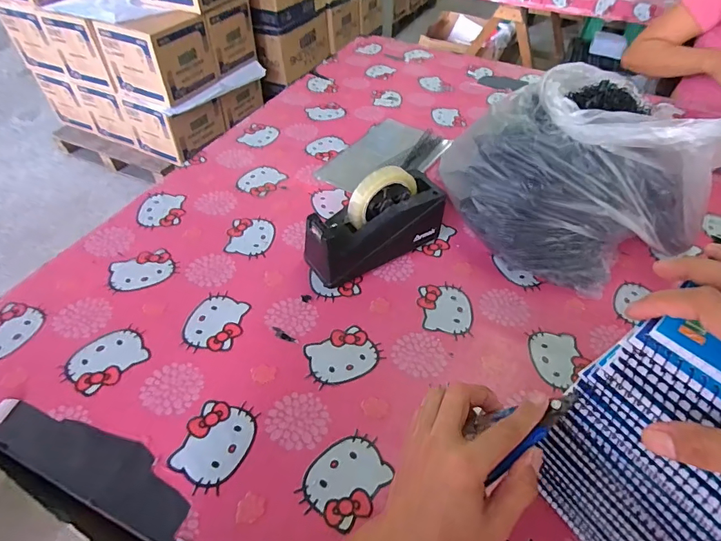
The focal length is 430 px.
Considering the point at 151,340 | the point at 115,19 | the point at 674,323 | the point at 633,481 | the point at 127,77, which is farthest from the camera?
the point at 127,77

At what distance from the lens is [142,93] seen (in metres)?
2.088

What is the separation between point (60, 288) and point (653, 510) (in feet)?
2.336

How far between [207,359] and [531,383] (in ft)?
1.296

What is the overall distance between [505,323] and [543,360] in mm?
69

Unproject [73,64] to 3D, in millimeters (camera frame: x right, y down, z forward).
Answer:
(-1466, -1063, 2271)

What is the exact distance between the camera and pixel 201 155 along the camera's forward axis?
83.6 cm

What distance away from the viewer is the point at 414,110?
984 millimetres

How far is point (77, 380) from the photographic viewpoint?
21.03 inches

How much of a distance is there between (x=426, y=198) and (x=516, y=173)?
0.430ft

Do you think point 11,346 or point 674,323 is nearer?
point 674,323

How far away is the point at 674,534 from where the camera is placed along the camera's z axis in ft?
0.999

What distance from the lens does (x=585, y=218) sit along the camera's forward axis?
1.903ft

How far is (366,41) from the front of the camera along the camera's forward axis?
1288mm

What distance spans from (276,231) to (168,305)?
0.193 metres

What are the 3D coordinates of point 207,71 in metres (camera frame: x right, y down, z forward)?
(-0.754, -0.993, 2.155)

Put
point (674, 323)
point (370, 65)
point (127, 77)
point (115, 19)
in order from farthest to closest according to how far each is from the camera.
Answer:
point (127, 77) → point (115, 19) → point (370, 65) → point (674, 323)

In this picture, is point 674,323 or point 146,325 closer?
point 674,323

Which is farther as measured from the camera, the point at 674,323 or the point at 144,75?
the point at 144,75

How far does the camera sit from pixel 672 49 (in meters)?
0.975

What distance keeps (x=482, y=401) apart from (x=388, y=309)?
0.891 ft

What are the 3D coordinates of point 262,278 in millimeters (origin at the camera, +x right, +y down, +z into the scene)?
(-139, 11, 632)

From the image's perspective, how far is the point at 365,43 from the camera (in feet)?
4.198
